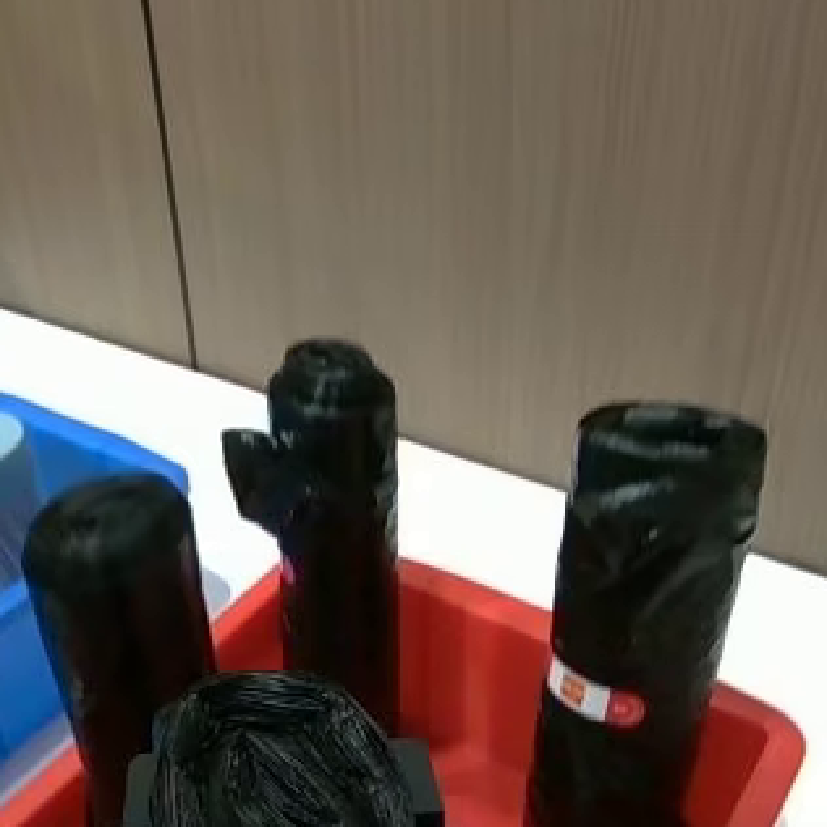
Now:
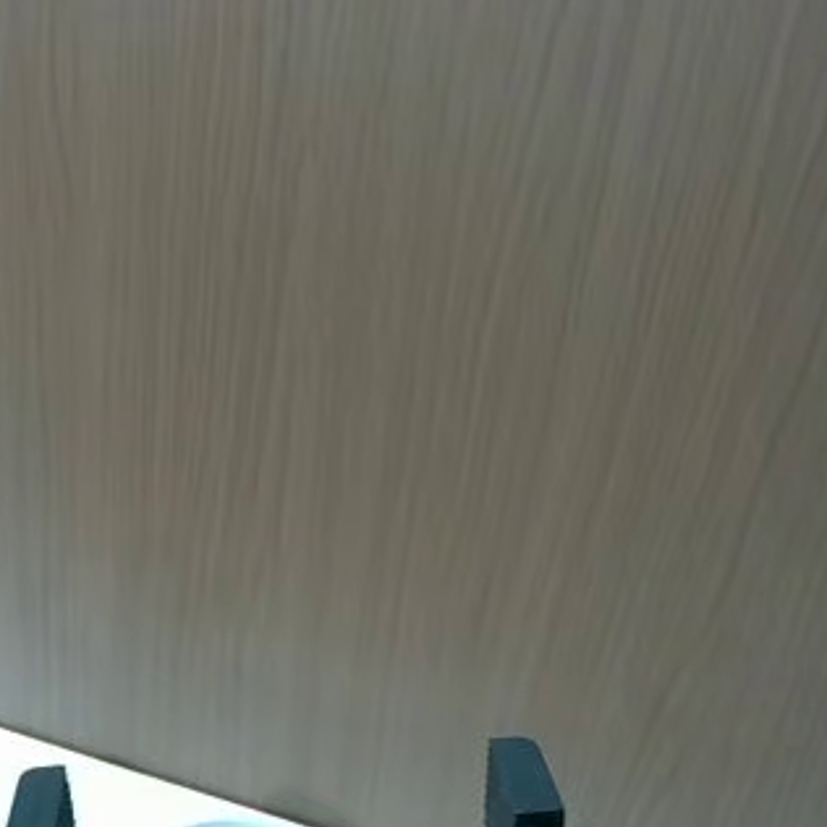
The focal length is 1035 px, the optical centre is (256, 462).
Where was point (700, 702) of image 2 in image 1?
out of view
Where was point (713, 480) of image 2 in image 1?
out of view
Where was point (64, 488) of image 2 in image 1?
[802, 216]
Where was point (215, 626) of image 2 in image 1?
out of view
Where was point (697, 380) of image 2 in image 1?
out of view
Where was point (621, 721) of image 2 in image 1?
out of view
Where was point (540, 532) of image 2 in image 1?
out of view
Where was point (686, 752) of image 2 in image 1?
out of view
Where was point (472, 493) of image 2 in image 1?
out of view
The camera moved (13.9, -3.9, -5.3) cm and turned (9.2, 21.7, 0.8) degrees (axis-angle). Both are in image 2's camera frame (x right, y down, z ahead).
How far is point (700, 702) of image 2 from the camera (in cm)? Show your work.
Match in image 1: out of view, so can't triangulate
Estimated depth ≈ 42.6 cm
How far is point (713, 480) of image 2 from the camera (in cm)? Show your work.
Match in image 1: out of view, so can't triangulate
Estimated depth ≈ 39.0 cm
